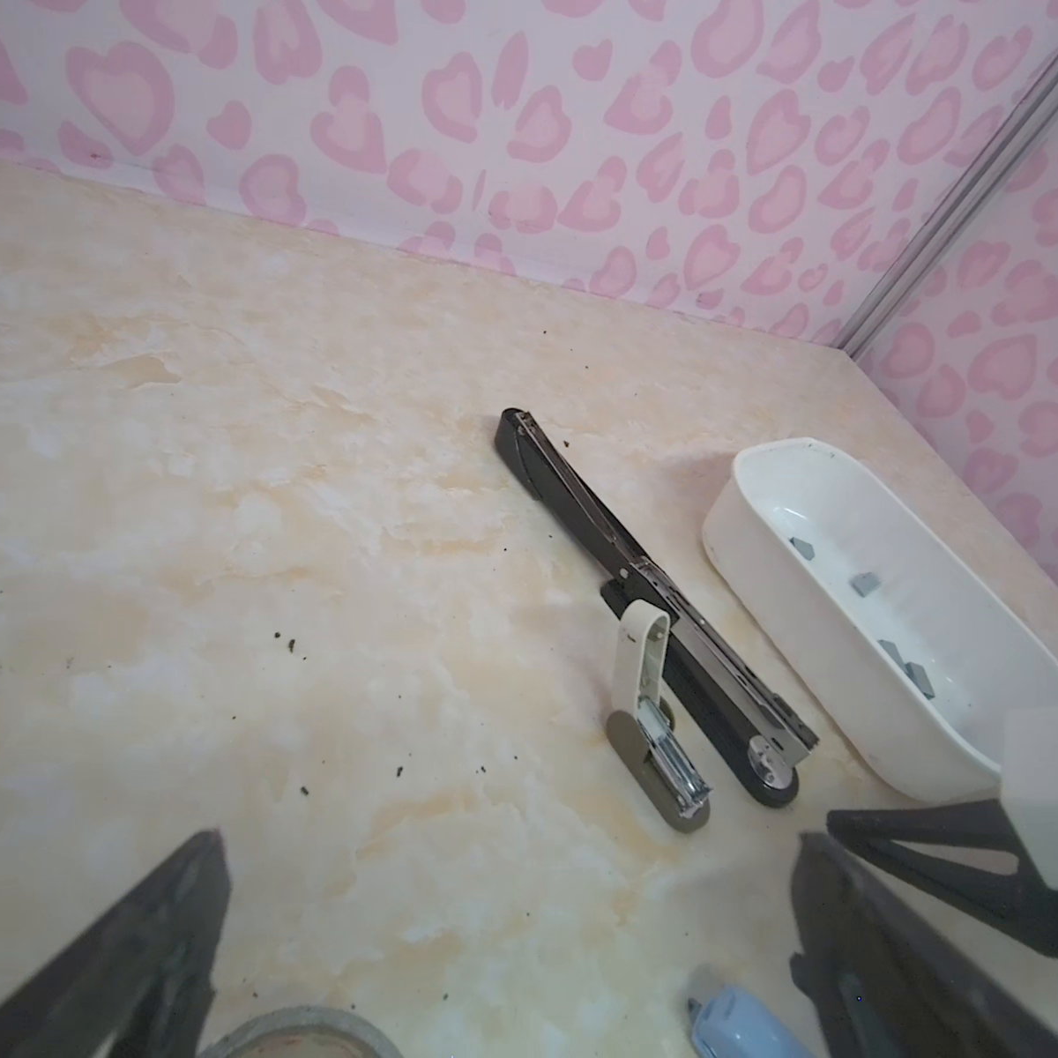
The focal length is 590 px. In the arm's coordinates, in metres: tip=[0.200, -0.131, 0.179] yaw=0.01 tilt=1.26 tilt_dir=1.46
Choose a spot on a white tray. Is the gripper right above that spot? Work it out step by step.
White tray: at (807, 631)
Spot straight below the gripper: (341, 1017)
Error right in the picture ~ 0.258 m
Error up in the picture ~ 0.188 m
Picture right, in the arm's axes = (cos(yaw), sin(yaw)) = (cos(0.01), sin(0.01)) = (1.000, 0.010)
Picture up, in the arm's axes = (-sin(yaw), cos(yaw)) = (-0.010, 1.000)
Move = error right * picture right + error up * picture up = 0.258 * (1.000, 0.010) + 0.188 * (-0.010, 1.000) = (0.256, 0.191) m
New position = tip + move = (0.200, -0.131) + (0.256, 0.191) = (0.456, 0.060) m
Distance to move = sqrt(0.256**2 + 0.191**2) = 0.319 m
Lined up (within 0.02 m)? 0.319 >= 0.02, so no
